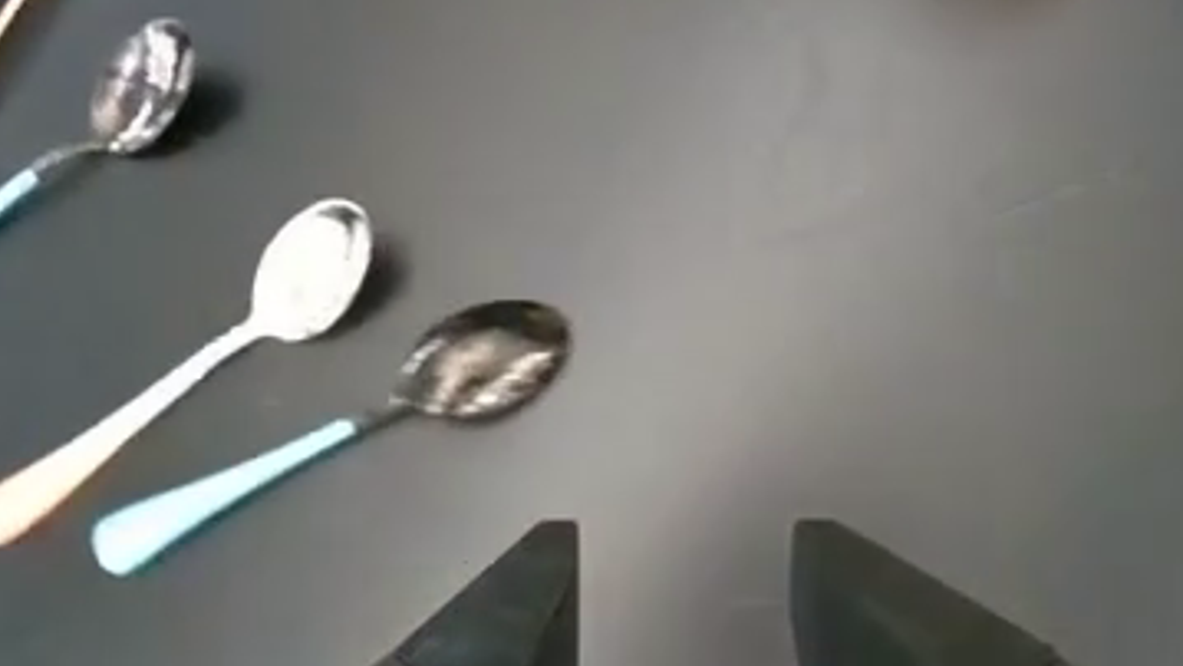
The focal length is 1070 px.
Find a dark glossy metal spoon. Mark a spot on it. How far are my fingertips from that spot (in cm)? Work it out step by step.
Where the fingertips would meet: pixel (682, 563), depth ≈ 11.0 cm
Dark glossy metal spoon: pixel (489, 354), depth ≈ 34.3 cm
Forward = object depth − fingertip depth = 34.3 − 11.0 = 23.3 cm
Right of the fingertips ≈ -4.0 cm
Down from the fingertips ≈ -2.6 cm
Straight-line distance = √(forward² + right² + down²) = √(23.3² + (-4.0)² + (-2.6)²) = 23.8 cm
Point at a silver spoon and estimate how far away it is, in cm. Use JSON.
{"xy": [146, 84], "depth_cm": 36.8}
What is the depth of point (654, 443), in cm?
33.3
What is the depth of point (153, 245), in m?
0.370
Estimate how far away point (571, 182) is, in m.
0.351
